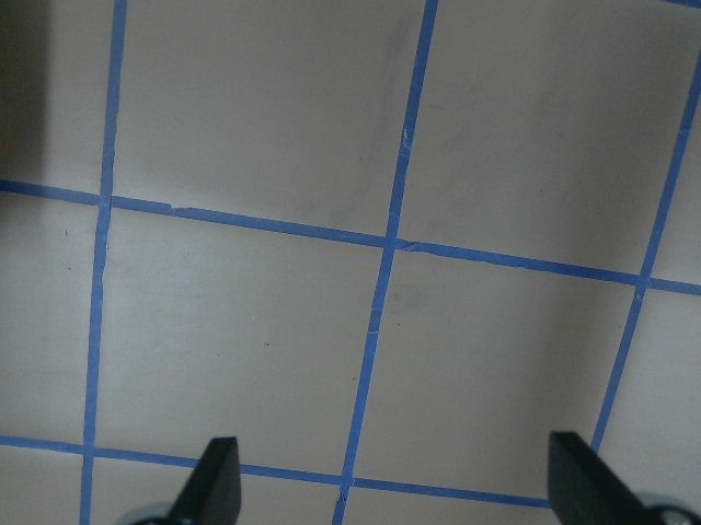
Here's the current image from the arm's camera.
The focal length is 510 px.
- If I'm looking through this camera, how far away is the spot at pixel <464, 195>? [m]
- 0.451 meters
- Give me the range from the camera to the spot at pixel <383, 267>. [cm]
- 46.1 centimeters
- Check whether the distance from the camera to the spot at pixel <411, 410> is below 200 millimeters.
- No
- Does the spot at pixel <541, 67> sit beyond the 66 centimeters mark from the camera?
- No
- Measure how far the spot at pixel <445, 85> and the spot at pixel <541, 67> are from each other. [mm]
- 84 millimeters
